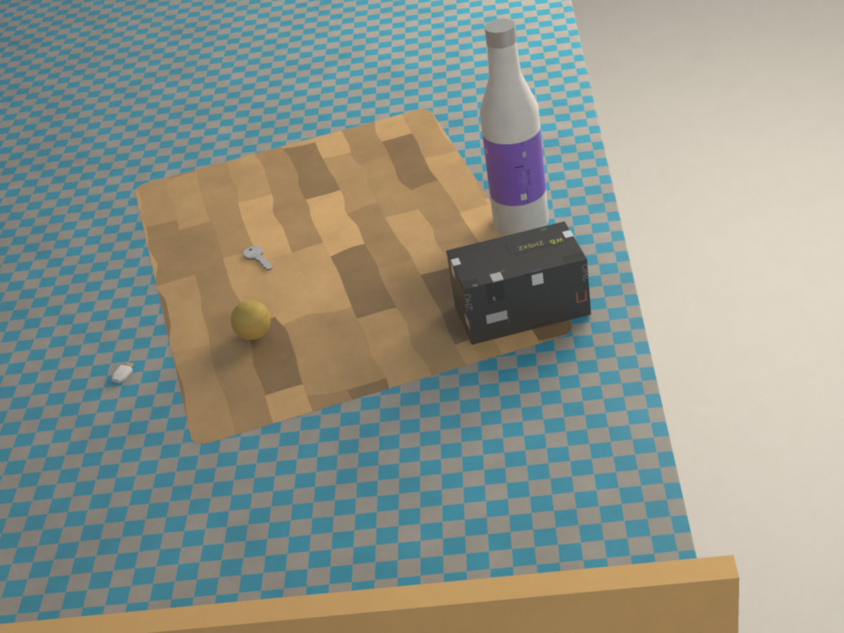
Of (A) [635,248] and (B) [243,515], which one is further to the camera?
(A) [635,248]

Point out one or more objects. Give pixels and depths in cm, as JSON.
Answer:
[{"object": "plug", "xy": [122, 373], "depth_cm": 127.5}, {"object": "box", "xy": [519, 282], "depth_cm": 121.3}]

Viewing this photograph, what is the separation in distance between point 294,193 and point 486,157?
27.5 cm

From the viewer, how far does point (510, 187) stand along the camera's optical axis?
4.390 feet

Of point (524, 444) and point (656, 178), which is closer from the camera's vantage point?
point (524, 444)

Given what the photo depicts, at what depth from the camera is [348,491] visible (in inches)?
43.85

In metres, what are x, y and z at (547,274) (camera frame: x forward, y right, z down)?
(1.215, 0.118, -0.039)

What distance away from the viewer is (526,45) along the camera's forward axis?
1723 mm

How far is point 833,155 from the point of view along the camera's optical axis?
264.1cm

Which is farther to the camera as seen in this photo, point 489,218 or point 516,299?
point 489,218

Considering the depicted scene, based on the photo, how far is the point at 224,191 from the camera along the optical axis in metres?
1.534

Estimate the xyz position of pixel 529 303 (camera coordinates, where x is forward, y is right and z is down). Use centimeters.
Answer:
(123.1, 10.3, -1.2)

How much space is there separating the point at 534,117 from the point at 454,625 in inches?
23.33

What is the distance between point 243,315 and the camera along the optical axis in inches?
50.16

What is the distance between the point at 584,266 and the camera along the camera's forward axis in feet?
4.001

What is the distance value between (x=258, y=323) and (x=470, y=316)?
0.214 meters

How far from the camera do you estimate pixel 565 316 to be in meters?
1.250

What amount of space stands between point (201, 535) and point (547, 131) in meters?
0.691
